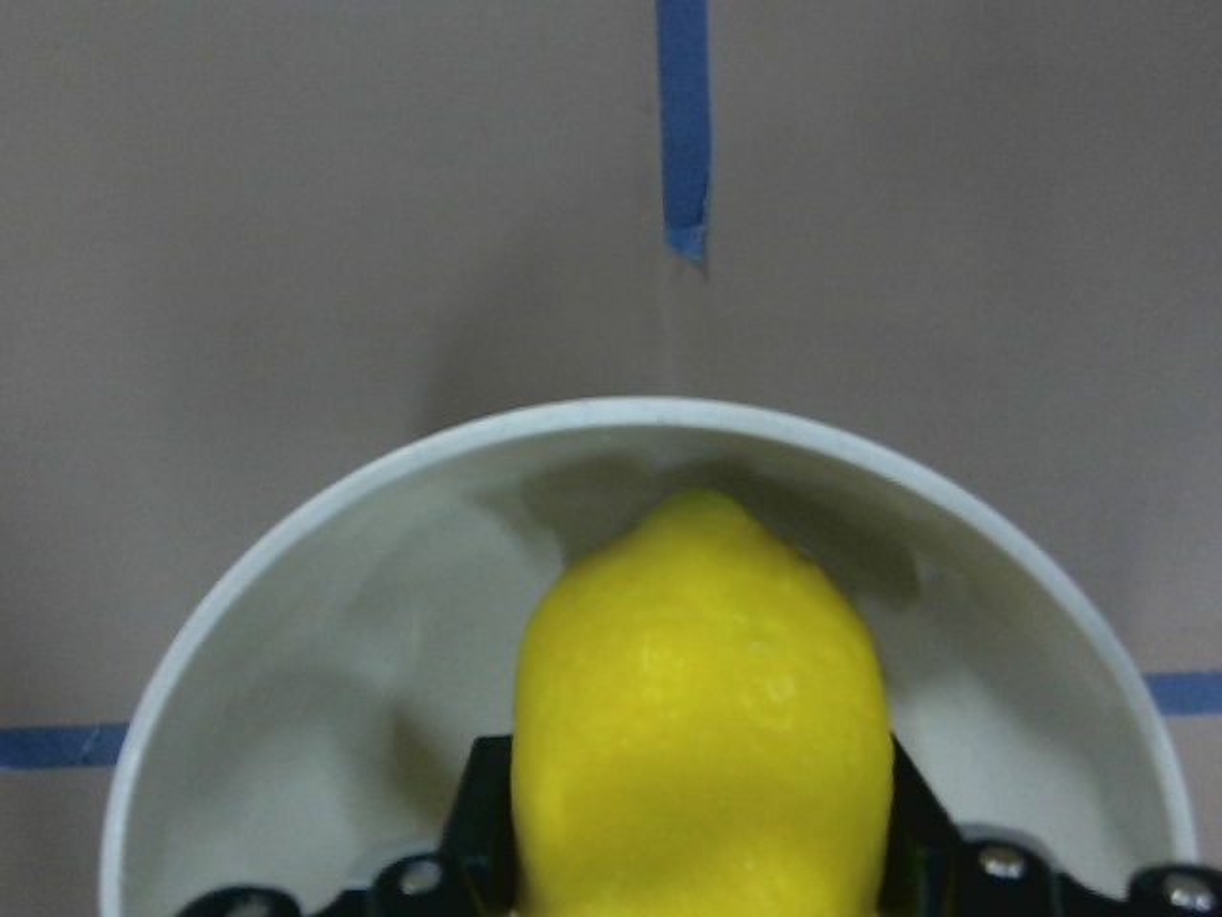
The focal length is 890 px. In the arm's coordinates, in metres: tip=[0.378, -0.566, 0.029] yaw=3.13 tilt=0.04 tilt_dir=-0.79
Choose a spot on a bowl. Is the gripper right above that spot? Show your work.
Bowl: pixel (289, 572)
Where the gripper would land: (680, 778)
Offset right in the image ≈ -0.056 m
Offset up in the image ≈ 0.045 m
Image right, in the arm's axes = (cos(yaw), sin(yaw)) = (cos(3.13), sin(3.13)) = (-1.000, 0.012)
Image up, in the arm's axes = (-sin(yaw), cos(yaw)) = (-0.012, -1.000)
Move = offset right · image right + offset up · image up = -0.056 · (-1.000, 0.012) + 0.045 · (-0.012, -1.000) = (0.055, -0.046) m
New position = tip + move = (0.378, -0.566) + (0.055, -0.046) = (0.433, -0.612) m
Distance to move = √(0.055² + (-0.046)²) = 0.072 m
Lined up (within 0.02 m)? 0.072 ≥ 0.02, so no
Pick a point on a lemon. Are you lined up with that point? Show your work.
Lemon: pixel (697, 705)
Where the gripper would land: (680, 778)
Offset right in the image ≈ 0.003 m
Offset up in the image ≈ 0.023 m
Image right, in the arm's axes = (cos(yaw), sin(yaw)) = (cos(3.13), sin(3.13)) = (-1.000, 0.012)
Image up, in the arm's axes = (-sin(yaw), cos(yaw)) = (-0.012, -1.000)
Move = offset right · image right + offset up · image up = 0.003 · (-1.000, 0.012) + 0.023 · (-0.012, -1.000) = (-0.003, -0.023) m
New position = tip + move = (0.378, -0.566) + (-0.003, -0.023) = (0.375, -0.589) m
Distance to move = √((-0.003)² + (-0.023)²) = 0.023 m
Lined up (within 0.02 m)? 0.023 ≥ 0.02, so no
